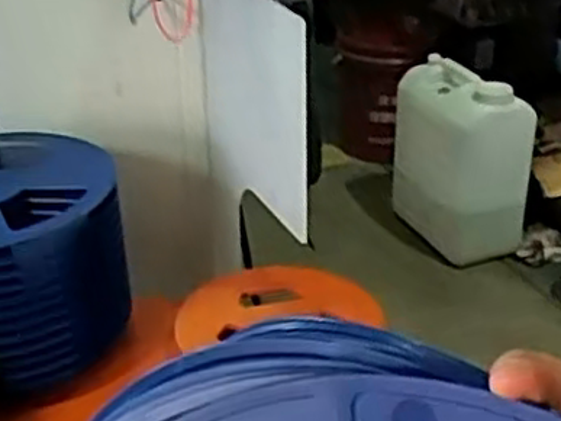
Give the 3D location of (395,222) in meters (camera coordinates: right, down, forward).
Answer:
(0.265, 0.028, 2.263)

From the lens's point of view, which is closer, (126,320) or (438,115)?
(126,320)

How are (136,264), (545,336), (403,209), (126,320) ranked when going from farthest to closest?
(403,209) → (545,336) → (136,264) → (126,320)

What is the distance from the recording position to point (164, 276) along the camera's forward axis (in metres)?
1.685

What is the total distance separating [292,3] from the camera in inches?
45.90

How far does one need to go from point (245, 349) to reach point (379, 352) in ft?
0.196

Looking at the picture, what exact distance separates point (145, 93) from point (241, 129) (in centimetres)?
21.9

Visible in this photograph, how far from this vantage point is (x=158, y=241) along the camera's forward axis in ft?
5.342

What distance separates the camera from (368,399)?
0.359 meters

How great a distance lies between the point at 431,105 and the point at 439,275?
1.199ft

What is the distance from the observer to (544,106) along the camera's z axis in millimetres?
2321

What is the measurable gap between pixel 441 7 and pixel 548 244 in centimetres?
60.6

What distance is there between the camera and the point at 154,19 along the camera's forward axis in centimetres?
130.7

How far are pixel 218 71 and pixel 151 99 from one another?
0.693 feet

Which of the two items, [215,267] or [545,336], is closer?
[215,267]

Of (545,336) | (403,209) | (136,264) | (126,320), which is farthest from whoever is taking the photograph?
(403,209)

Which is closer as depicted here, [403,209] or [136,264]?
[136,264]

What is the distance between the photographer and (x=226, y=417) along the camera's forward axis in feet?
1.203

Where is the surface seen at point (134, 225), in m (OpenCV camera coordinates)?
(-0.242, 0.025, 1.580)

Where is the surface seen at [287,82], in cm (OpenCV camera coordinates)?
(0.9, -15.8, 118.5)

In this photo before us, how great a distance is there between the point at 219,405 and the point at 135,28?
1010 mm

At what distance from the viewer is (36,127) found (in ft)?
4.610

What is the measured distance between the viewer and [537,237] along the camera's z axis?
2180 millimetres
